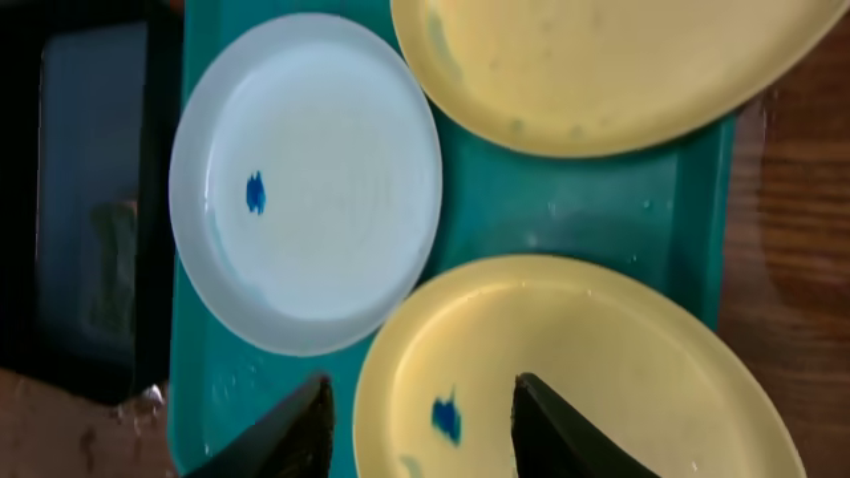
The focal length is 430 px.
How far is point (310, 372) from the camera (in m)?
0.259
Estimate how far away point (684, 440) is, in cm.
17.1
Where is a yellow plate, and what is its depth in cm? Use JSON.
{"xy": [538, 314], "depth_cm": 19.6}
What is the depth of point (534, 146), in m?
0.185
